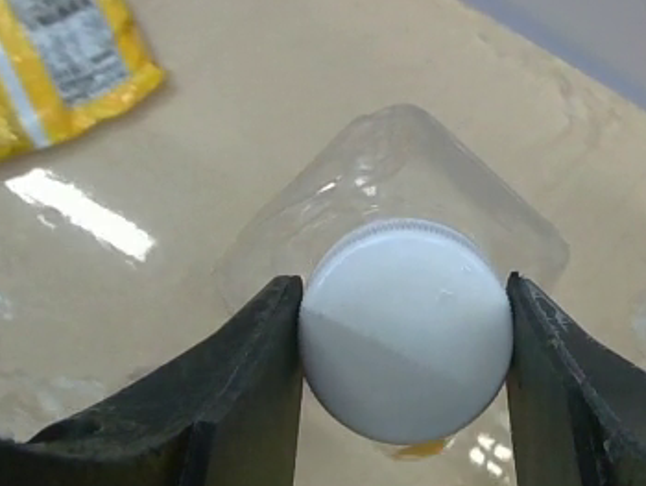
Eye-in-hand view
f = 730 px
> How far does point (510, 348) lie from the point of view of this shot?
Roughly 13.3 centimeters from the viewpoint.
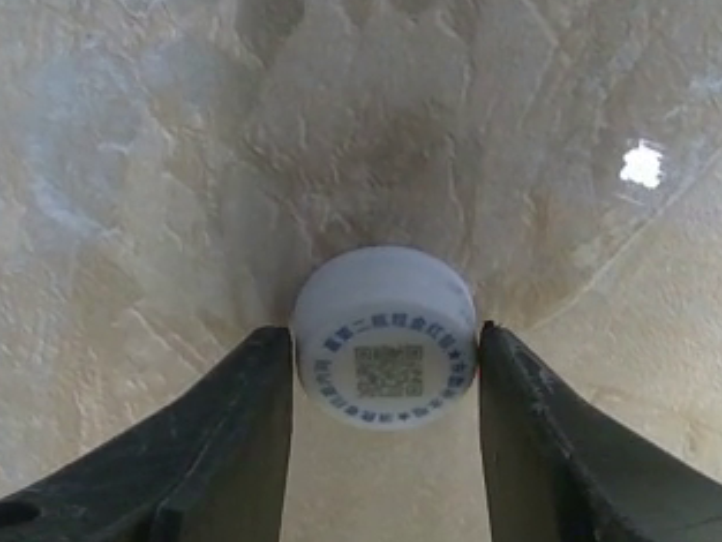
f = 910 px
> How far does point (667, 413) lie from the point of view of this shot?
Roughly 17.1 centimeters from the viewpoint.
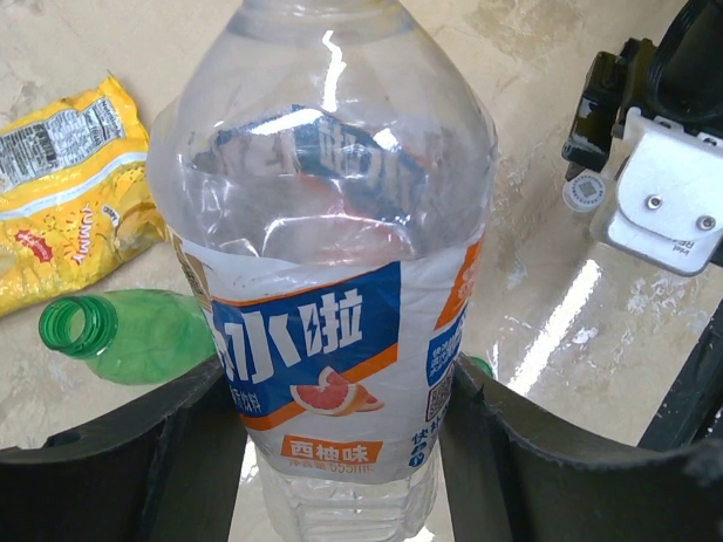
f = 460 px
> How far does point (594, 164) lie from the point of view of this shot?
Roughly 22.6 centimeters from the viewpoint.
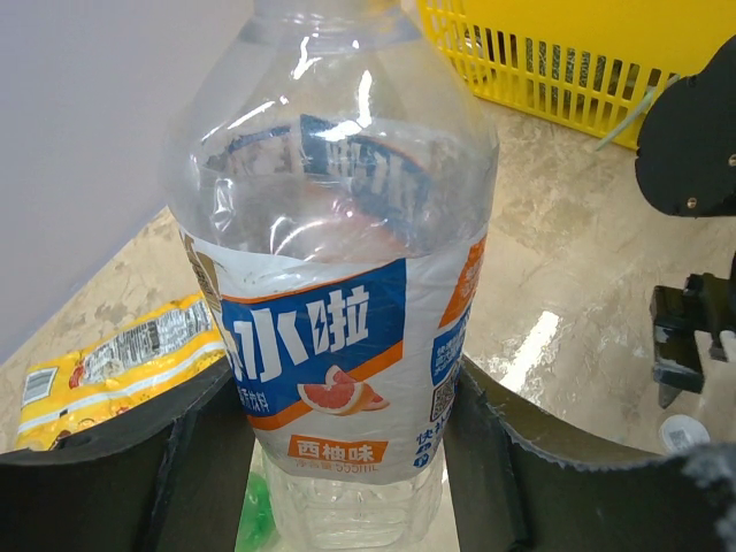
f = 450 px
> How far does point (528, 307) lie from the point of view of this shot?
Roughly 41.5 centimeters from the viewpoint.
